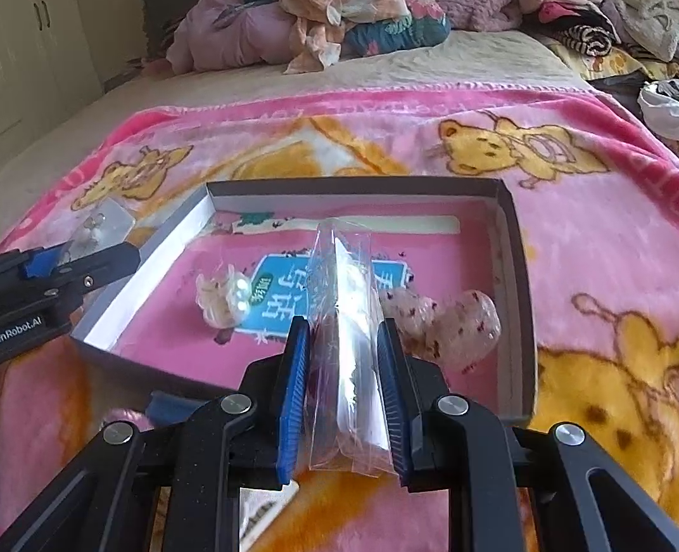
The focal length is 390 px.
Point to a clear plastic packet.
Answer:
(347,344)

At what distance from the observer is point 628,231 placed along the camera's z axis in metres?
0.284

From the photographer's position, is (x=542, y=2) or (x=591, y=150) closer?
(x=591, y=150)

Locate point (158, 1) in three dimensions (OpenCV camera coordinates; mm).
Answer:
(-1087, -1573, 1678)

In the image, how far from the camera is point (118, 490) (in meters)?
0.050

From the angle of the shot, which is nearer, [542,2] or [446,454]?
[446,454]

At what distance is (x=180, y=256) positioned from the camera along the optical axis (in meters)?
0.356

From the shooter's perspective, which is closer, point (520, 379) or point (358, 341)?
point (358, 341)

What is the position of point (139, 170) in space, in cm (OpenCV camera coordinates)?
(-32.4, -16.2, 55.1)

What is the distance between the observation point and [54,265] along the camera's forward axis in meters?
0.194

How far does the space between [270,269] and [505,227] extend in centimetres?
19.3

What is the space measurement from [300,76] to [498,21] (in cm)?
93.7

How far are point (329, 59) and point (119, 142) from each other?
2.036 feet

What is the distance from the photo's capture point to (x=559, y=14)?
1032 mm

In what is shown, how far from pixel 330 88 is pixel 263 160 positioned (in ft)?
1.313

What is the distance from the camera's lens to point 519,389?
0.182 meters

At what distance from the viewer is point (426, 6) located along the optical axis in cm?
92.2

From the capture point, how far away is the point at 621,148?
0.360m
